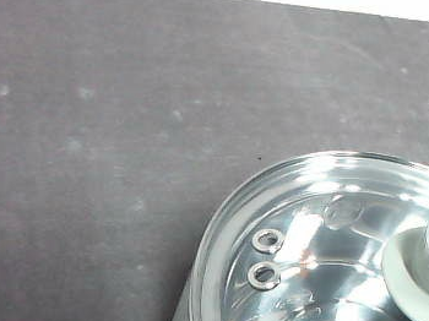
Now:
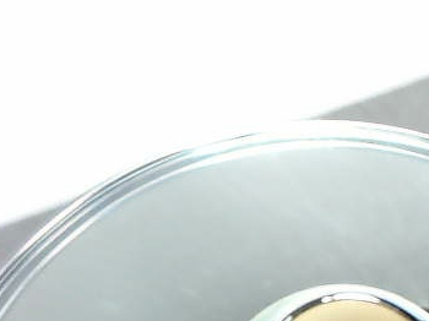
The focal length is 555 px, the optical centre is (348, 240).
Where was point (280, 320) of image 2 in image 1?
moved
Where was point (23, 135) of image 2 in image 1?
out of view
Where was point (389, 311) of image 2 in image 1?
moved
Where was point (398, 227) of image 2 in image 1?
[397, 143]
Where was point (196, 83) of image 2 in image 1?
out of view
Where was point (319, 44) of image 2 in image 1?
out of view
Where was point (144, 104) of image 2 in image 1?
out of view
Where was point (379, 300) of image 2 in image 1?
moved
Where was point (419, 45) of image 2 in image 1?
out of view
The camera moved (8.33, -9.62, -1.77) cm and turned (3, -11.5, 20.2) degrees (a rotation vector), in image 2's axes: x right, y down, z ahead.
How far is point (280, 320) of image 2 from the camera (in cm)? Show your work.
Match in image 1: it moved, so can't triangulate
Depth ≈ 11.8 cm
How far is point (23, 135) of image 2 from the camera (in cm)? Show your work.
Match in image 1: out of view, so can't triangulate
Depth ≈ 63.7 cm
